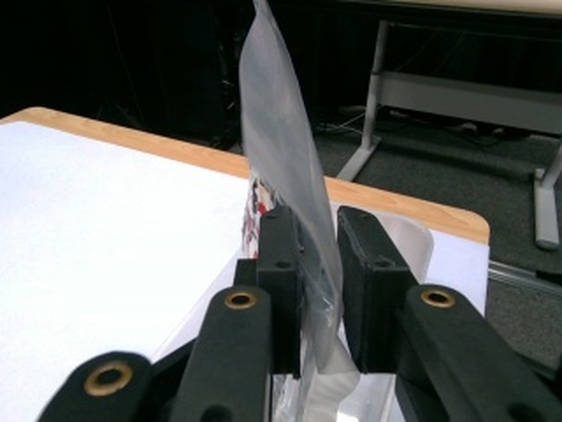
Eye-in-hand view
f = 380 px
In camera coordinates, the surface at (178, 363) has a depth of 0.064 m.
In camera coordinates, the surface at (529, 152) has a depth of 1.815 m.
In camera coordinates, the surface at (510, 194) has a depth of 1.558 m.
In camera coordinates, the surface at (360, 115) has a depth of 2.017 m.
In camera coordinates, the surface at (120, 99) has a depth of 1.554 m.
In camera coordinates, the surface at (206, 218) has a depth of 0.425 m.
